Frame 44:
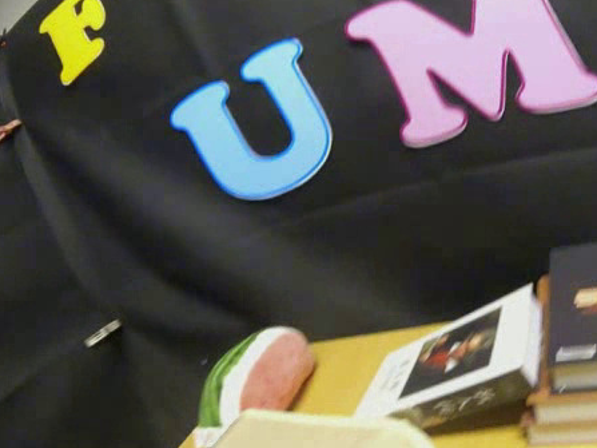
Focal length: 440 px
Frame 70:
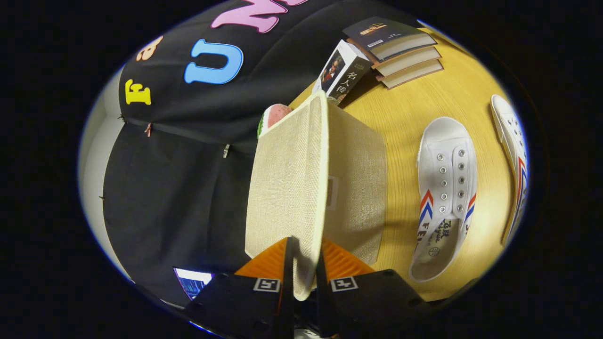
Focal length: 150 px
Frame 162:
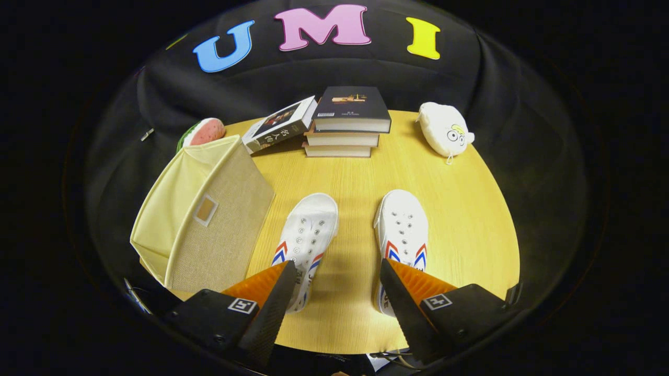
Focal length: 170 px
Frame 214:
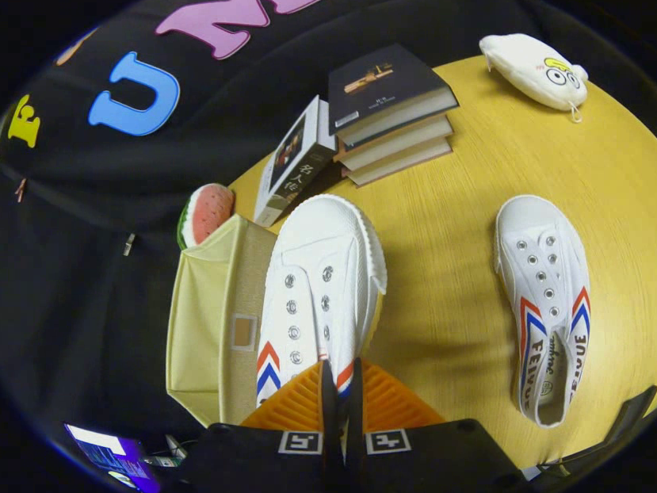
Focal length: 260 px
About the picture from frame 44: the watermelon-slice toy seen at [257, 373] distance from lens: 63.1 centimeters
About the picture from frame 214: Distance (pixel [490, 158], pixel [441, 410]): 36.2 centimeters
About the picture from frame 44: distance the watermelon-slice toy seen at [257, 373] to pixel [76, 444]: 64.3 centimeters
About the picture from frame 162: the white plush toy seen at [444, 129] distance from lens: 35.4 centimeters
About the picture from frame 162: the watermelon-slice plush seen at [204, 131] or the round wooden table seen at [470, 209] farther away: the watermelon-slice plush
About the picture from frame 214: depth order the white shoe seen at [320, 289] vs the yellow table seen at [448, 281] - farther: the yellow table
